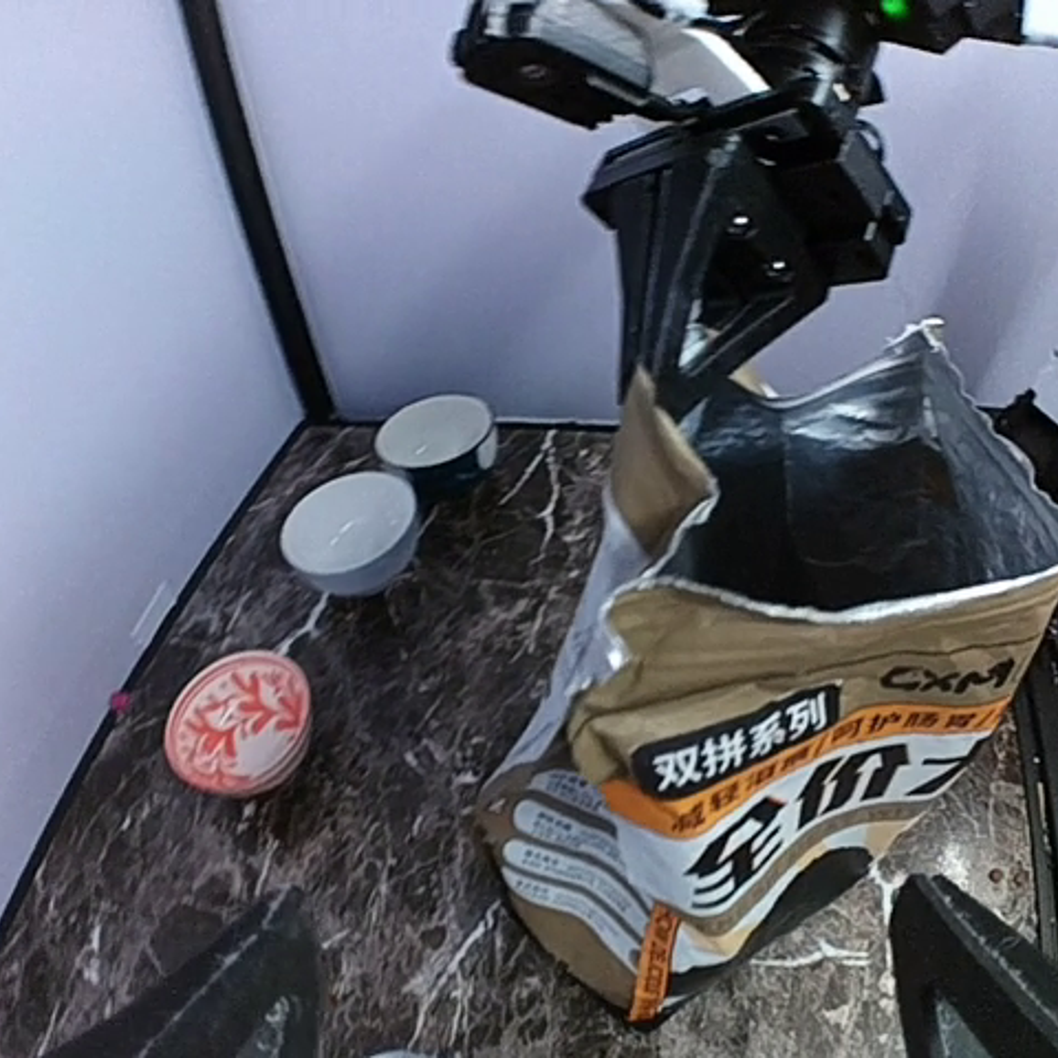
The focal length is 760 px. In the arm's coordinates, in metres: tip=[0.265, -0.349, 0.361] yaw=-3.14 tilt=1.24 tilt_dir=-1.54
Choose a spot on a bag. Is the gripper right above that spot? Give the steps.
Bag: pixel (827, 571)
Where the gripper would land: below the image
Gap right in the image ~ 0.073 m
Gap up in the image ~ 0.153 m
Image right, in the arm's axes = (cos(yaw), sin(yaw)) = (cos(-3.14), sin(-3.14)) = (-1.000, -0.002)
Image up, in the arm's axes = (-sin(yaw), cos(yaw)) = (0.002, -1.000)
Move = gap right * image right + gap up * image up = 0.073 * (-1.000, -0.002) + 0.153 * (0.002, -1.000) = (-0.073, -0.153) m
Goal = tip + move = (0.265, -0.349) + (-0.073, -0.153) = (0.192, -0.502) m
Length of the move = sqrt((-0.073)**2 + (-0.153)**2) = 0.170 m
Lined up (within 0.02 m)? 0.170 >= 0.02, so no
